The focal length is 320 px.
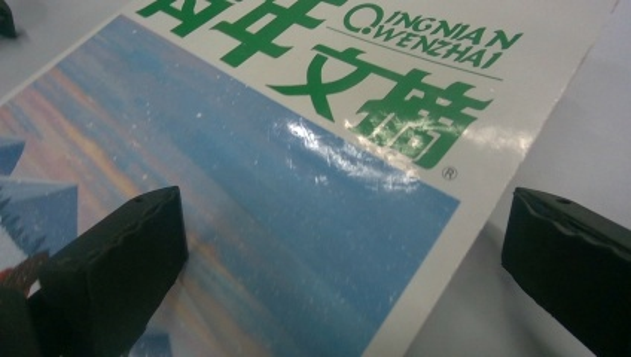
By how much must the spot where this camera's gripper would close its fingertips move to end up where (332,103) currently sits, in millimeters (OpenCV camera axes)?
(-2, -35, 11)

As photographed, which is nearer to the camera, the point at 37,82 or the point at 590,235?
the point at 590,235

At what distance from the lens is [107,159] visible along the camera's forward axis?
128mm

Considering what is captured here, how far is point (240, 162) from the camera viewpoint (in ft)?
0.384

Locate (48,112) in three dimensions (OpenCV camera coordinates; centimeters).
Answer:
(-12.2, -3.0, 14.7)

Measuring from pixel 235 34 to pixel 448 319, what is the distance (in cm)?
14.4

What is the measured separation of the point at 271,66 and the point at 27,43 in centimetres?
15.0

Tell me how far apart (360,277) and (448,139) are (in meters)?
0.055

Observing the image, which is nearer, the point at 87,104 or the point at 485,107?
the point at 485,107

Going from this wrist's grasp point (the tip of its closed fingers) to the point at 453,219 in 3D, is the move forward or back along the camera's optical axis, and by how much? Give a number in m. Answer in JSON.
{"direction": "back", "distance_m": 0.019}

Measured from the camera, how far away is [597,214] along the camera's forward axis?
2.65 inches

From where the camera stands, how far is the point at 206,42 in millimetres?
152

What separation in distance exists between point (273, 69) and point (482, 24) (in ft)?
0.289

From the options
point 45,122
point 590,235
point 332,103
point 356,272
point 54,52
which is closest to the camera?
point 590,235

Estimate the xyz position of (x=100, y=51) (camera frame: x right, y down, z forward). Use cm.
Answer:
(-10.8, -6.4, 16.2)

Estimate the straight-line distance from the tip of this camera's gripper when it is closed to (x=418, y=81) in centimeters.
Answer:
5.4

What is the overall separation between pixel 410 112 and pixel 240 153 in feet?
0.208

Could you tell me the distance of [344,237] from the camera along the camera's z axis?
0.096 m

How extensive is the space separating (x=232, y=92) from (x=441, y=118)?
0.082m

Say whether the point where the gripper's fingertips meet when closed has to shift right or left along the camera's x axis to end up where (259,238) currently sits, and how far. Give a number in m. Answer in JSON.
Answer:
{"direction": "left", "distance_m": 0.026}

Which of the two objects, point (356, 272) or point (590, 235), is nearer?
point (590, 235)

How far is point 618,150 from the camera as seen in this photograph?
0.346 feet

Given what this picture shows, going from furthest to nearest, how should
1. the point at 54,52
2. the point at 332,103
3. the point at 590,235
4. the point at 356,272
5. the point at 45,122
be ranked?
the point at 54,52
the point at 45,122
the point at 332,103
the point at 356,272
the point at 590,235

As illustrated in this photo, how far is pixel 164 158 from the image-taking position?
0.124 metres

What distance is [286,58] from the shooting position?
139mm

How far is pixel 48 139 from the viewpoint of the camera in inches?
5.46

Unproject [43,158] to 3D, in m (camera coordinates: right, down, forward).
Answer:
(-0.113, -0.008, 0.134)
